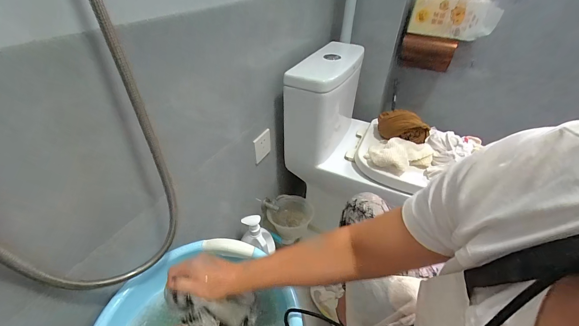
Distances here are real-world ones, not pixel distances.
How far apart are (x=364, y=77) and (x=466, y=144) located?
56.4 cm

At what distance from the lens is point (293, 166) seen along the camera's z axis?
949 mm

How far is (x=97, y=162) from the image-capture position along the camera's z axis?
1.242 feet

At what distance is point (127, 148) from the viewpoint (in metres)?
0.40

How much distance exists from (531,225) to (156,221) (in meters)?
0.53

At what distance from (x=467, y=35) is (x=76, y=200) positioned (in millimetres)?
1311

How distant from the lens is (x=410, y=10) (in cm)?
105.8

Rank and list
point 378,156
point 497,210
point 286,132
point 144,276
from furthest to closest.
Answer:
point 286,132 → point 378,156 → point 144,276 → point 497,210

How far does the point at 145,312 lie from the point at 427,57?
1246mm

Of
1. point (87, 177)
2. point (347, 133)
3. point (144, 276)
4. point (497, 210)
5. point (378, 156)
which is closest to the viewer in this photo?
point (497, 210)

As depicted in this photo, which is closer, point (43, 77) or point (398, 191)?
point (43, 77)

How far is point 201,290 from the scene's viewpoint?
1.271 feet

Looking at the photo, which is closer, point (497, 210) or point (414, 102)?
point (497, 210)

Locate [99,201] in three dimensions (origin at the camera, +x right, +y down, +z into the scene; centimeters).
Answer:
(-30.5, 6.2, 40.3)

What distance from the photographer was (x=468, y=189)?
229 mm

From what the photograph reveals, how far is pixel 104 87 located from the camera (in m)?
0.35

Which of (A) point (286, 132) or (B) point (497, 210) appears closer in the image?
(B) point (497, 210)

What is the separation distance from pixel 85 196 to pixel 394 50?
46.27 inches

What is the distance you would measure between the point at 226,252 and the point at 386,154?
0.52 m

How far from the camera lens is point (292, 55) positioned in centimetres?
110.3

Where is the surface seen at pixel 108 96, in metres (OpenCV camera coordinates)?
(-0.261, -0.096, 0.362)

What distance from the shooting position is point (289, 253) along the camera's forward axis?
406 mm

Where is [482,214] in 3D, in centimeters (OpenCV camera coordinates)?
(16.6, 4.5, 21.6)
